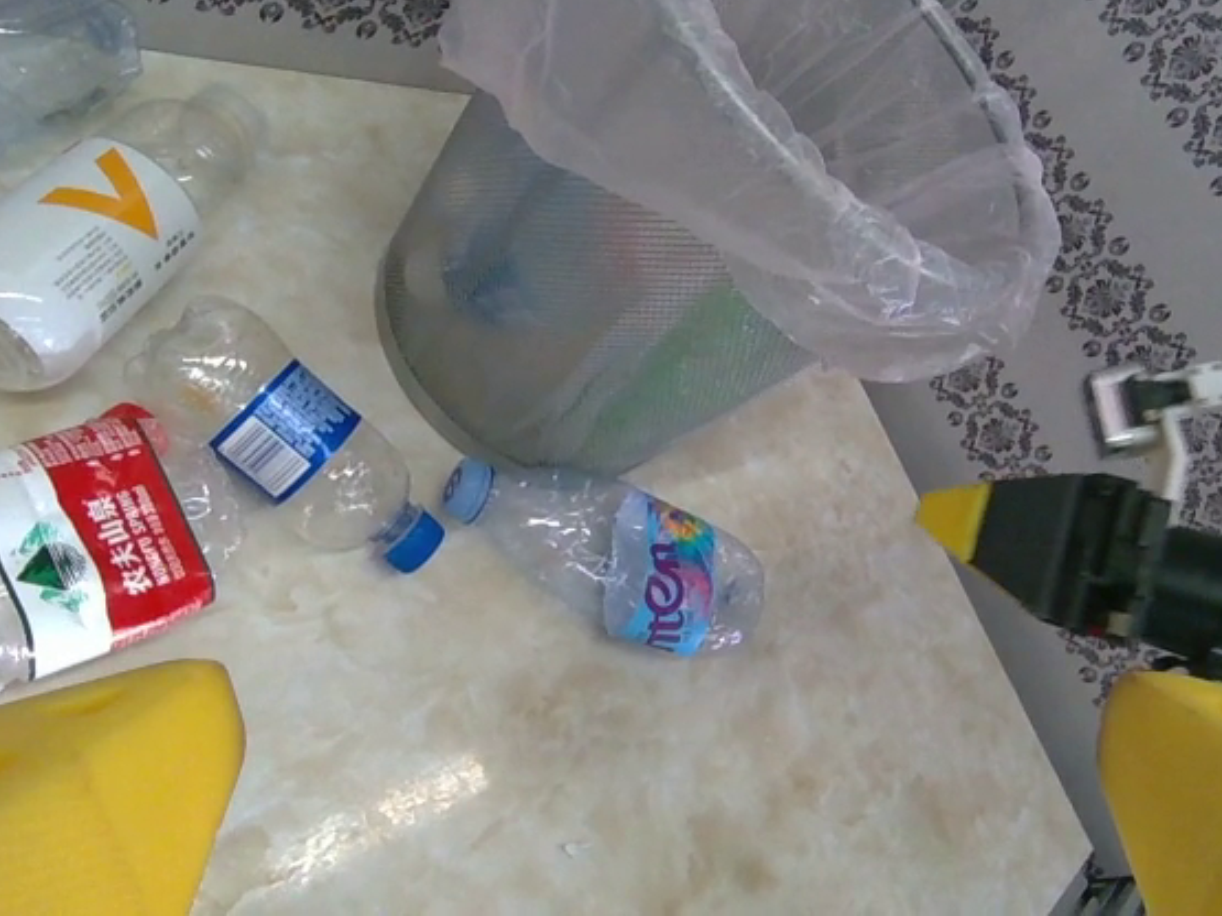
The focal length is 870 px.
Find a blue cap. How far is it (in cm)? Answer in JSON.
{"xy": [470, 485], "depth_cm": 44.1}
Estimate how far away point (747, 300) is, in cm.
34.1
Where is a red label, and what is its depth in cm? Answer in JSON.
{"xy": [113, 487], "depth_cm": 32.6}
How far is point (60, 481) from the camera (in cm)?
31.2
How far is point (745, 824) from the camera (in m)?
0.497
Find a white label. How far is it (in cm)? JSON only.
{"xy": [84, 243], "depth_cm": 35.1}
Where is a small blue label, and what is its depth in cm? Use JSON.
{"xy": [298, 421], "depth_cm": 38.3}
